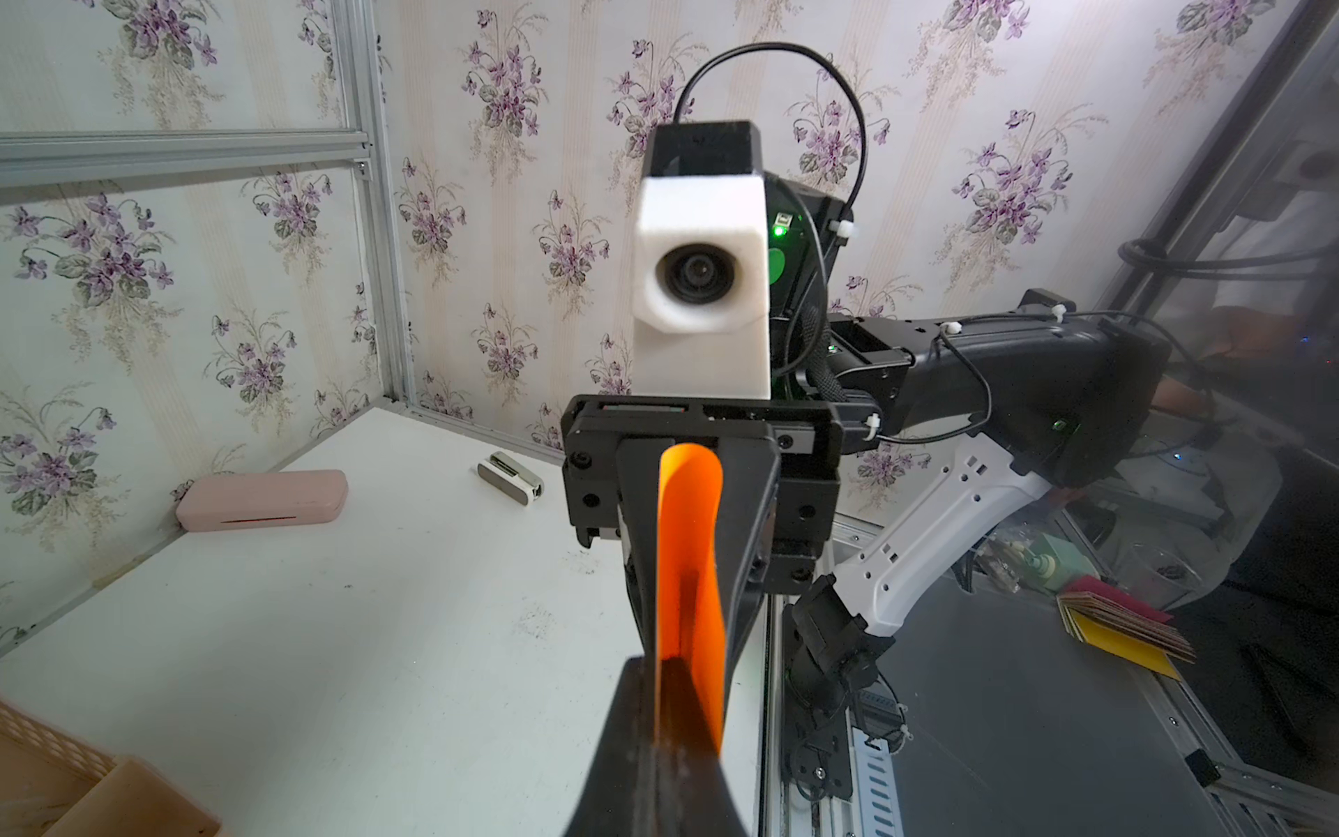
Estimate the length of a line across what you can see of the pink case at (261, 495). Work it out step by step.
True size ~ 6.9 cm
Edges: (260, 474), (263, 527)
Size in pixels = sqrt((263 - 260)**2 + (527 - 474)**2) = 53 px
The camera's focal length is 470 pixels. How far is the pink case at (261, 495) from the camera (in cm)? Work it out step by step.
Distance = focal length * true size / size in pixels = 470 * 6.9 / 53 = 61.2 cm
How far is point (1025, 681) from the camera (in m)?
0.609
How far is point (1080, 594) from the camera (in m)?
0.701
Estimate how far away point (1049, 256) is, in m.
0.581
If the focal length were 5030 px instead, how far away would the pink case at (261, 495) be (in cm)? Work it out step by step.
Distance = focal length * true size / size in pixels = 5030 * 6.9 / 53 = 654.8 cm
